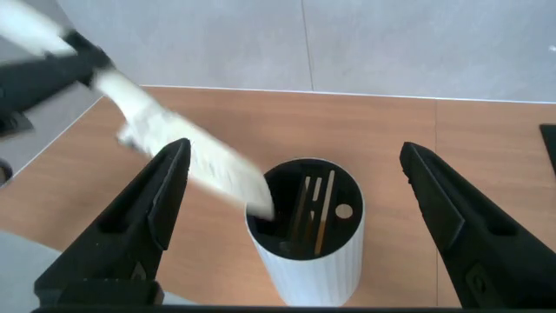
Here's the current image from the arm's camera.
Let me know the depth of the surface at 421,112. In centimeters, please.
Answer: 69.4 centimeters
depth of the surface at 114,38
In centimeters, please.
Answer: 92.3 centimeters
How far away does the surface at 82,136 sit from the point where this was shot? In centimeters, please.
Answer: 96.5 centimeters
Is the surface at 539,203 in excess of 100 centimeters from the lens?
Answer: No
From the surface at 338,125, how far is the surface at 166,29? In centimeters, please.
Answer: 57.0 centimeters
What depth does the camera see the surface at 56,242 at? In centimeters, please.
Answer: 65.7 centimeters
